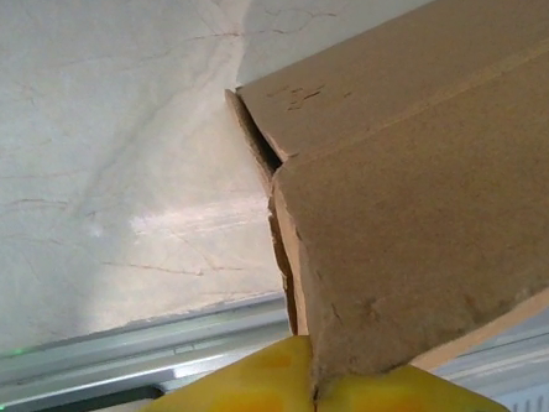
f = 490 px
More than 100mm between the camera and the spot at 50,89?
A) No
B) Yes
B
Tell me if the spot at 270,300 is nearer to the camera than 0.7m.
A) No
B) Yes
B
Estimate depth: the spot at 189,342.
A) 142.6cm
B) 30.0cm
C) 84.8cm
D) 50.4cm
B
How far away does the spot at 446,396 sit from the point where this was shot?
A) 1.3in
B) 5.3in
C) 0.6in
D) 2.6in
D
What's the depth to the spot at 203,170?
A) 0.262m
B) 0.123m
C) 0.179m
A
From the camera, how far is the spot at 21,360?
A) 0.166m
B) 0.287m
B
